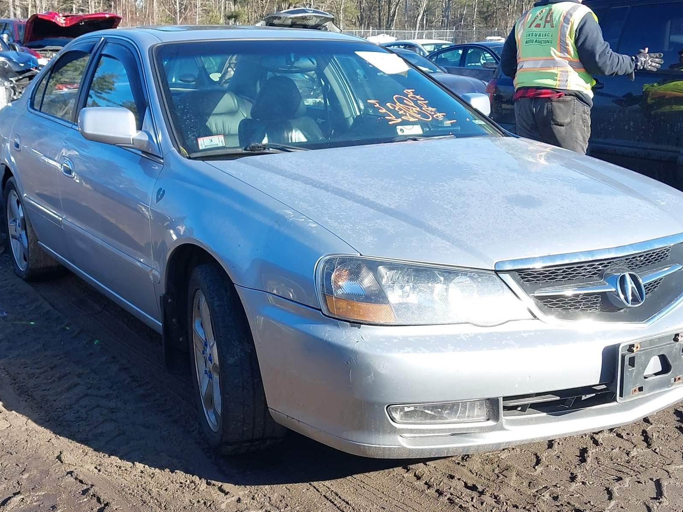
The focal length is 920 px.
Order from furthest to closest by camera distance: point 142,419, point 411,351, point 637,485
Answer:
point 142,419 > point 637,485 > point 411,351

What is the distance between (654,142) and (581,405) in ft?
13.4

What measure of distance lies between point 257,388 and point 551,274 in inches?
42.8

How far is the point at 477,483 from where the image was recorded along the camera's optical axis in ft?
10.9

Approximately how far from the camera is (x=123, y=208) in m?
4.14

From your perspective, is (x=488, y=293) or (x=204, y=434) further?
(x=204, y=434)

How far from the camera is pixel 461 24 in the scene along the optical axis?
67.6 meters

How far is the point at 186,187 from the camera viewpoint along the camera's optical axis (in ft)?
12.0

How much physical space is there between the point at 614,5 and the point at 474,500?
5025mm

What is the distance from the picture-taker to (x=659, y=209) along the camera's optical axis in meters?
3.48

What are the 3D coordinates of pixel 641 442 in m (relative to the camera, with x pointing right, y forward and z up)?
(1.19, 3.66, -0.74)

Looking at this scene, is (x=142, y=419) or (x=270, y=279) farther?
(x=142, y=419)

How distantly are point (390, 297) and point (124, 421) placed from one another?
161 cm

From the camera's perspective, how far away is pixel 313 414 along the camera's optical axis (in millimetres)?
2979

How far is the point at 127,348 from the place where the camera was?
478 centimetres

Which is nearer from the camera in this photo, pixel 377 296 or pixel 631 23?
pixel 377 296

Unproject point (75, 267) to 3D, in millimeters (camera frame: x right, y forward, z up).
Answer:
(-1466, 5003, -65)

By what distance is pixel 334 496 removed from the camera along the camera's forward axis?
3.25 m

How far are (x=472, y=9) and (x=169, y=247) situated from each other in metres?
67.2

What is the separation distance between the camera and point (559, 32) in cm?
612

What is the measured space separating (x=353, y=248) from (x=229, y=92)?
5.03ft

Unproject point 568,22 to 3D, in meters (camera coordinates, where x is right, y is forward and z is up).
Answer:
(1.47, 6.11, 1.51)

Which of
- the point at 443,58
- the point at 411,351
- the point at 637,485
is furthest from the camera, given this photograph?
the point at 443,58
